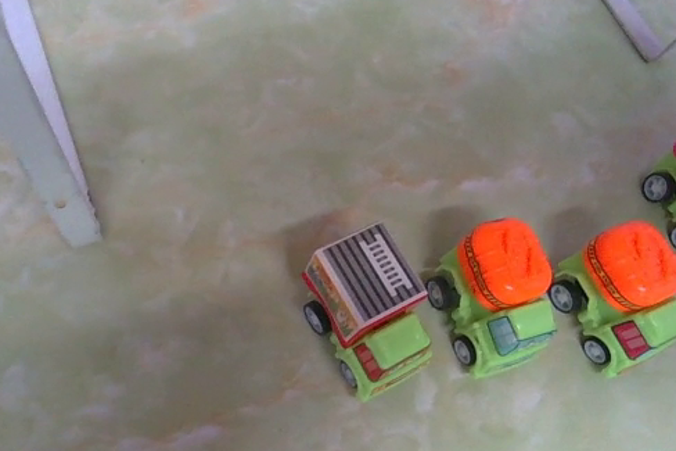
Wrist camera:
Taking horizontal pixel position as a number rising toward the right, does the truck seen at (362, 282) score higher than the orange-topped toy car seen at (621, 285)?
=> No
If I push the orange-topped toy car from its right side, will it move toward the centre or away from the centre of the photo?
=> Toward the centre
